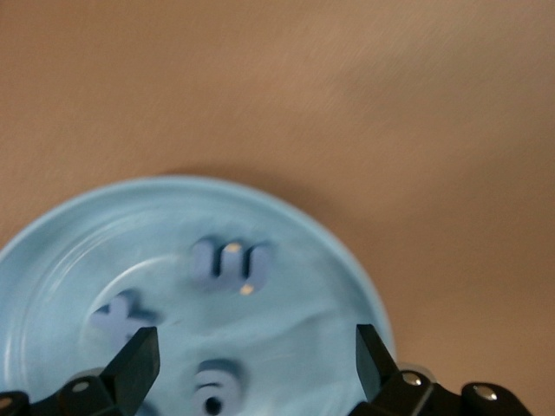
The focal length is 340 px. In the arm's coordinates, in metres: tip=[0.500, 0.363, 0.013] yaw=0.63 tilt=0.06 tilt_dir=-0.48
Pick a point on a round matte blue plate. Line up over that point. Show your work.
Round matte blue plate: pixel (124, 237)
Spot straight below the gripper: (257, 321)
Gap right in the image ≈ -0.064 m
Gap up in the image ≈ 0.047 m
Image right, in the arm's axes = (cos(yaw), sin(yaw)) = (cos(0.63), sin(0.63)) = (0.808, 0.589)
Image up, in the arm's axes = (-sin(yaw), cos(yaw)) = (-0.589, 0.808)
Move = gap right × image right + gap up × image up = -0.064 × (0.808, 0.589) + 0.047 × (-0.589, 0.808) = (-0.079, 0.000) m
Target = tip + move = (0.500, 0.363) + (-0.079, 0.000) = (0.421, 0.363) m
Length of the move = √((-0.079)² + 0.000²) = 0.079 m
Lined up before the move (within 0.02 m)? 0.079 ≥ 0.02, so no
